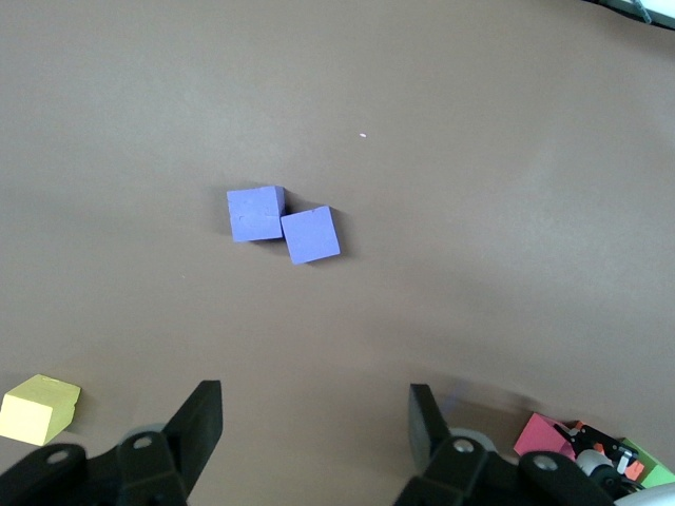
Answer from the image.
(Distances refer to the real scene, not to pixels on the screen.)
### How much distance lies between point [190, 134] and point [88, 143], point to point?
roughly 5.4 in

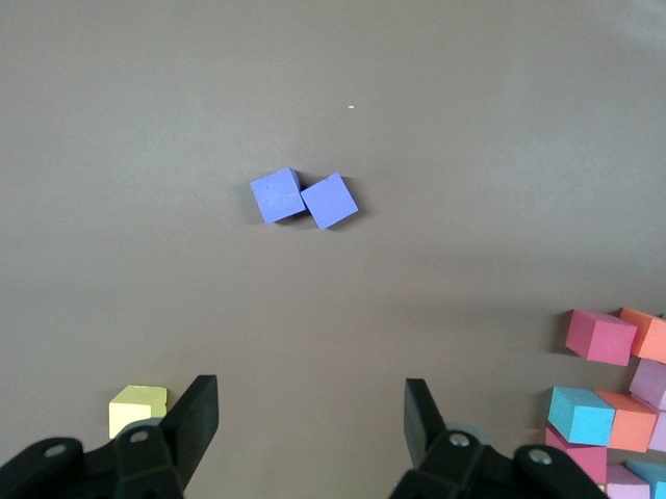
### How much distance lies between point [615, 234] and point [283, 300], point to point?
roughly 20.5 in

